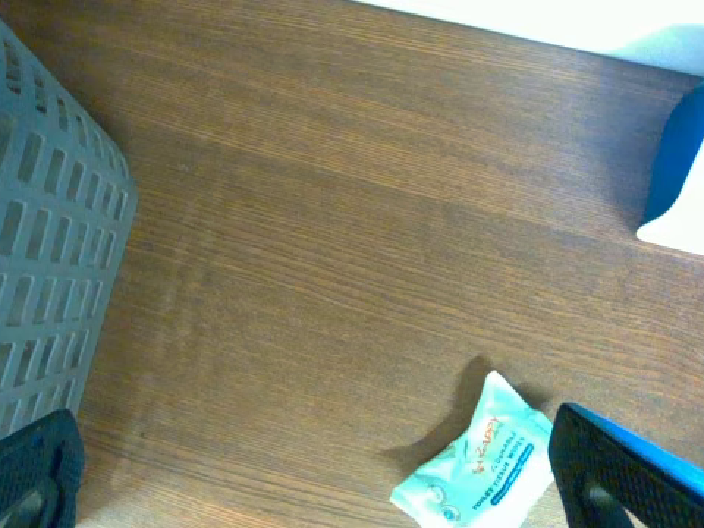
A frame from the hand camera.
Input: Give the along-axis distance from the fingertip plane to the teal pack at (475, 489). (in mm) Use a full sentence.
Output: The gripper's remaining advance to be level with the teal pack at (475, 489) is 165 mm.
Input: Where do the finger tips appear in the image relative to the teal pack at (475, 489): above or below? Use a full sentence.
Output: In the image, the finger tips are above the teal pack at (475, 489).
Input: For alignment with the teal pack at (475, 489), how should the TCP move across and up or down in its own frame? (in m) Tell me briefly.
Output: Shift 0.113 m to the right and 0.221 m down.
